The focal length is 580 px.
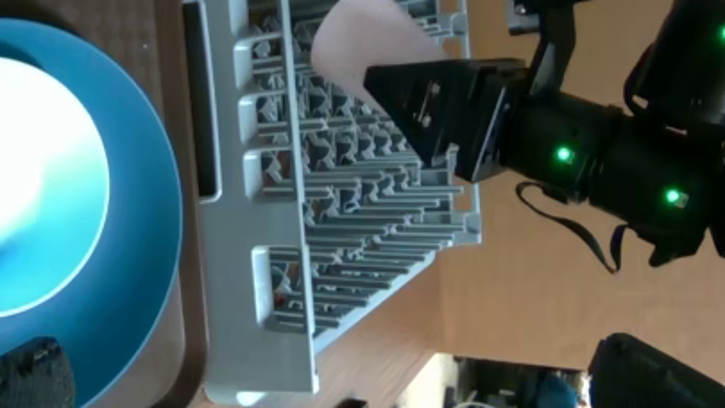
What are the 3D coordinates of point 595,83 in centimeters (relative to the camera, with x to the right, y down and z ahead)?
(34.3, -18.0, 86.9)

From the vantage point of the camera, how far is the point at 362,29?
39.7 centimetres

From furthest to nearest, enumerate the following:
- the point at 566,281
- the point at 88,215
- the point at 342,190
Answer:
the point at 566,281
the point at 342,190
the point at 88,215

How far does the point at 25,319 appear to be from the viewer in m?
0.319

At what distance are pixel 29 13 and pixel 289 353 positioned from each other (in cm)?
28.3

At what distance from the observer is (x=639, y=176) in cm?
32.0

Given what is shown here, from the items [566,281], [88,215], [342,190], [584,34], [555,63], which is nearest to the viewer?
[88,215]

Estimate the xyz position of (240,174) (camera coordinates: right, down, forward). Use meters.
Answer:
(-0.090, -0.022, 0.421)

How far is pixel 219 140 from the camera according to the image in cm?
42.3

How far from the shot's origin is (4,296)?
0.909 feet

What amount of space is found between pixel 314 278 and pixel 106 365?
28.9 cm

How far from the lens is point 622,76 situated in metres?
0.853

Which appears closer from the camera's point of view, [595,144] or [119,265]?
[595,144]

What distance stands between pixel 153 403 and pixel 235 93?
228mm

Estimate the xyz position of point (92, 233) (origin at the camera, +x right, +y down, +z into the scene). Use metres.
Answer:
(-0.146, 0.016, 0.306)

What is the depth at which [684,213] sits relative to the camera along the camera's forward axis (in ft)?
1.027

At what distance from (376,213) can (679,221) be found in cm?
42.1

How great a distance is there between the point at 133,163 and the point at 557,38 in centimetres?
27.0

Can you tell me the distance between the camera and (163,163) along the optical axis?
1.180 ft

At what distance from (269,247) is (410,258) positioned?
13.25 inches

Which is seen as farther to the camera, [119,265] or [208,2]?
[208,2]

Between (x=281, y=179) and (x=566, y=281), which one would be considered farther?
(x=566, y=281)

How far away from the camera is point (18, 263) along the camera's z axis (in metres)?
0.299
